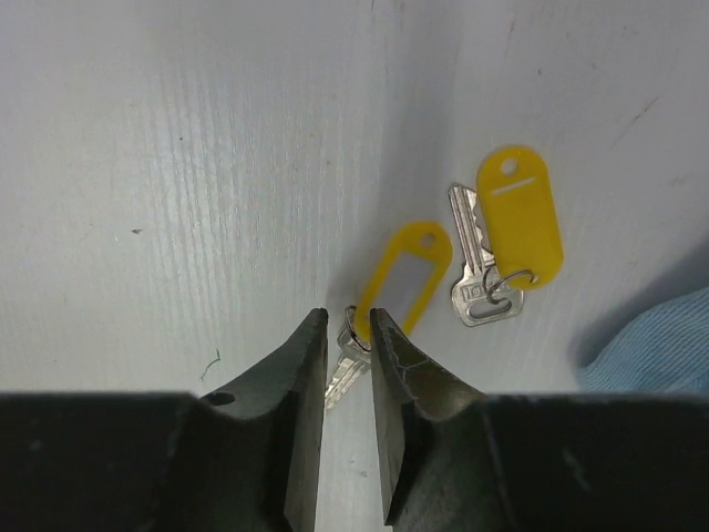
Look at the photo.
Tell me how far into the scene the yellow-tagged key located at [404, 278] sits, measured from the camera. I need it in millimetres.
I'd estimate 152 mm.

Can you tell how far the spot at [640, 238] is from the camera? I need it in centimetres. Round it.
The spot at [640, 238] sits about 14 cm away.

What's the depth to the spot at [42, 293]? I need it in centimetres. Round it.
That's 16 cm.

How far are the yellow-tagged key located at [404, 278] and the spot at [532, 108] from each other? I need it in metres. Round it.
About 0.07 m, straight-line.

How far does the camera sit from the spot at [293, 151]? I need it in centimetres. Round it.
It's about 14 cm away.

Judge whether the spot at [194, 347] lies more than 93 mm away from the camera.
Yes

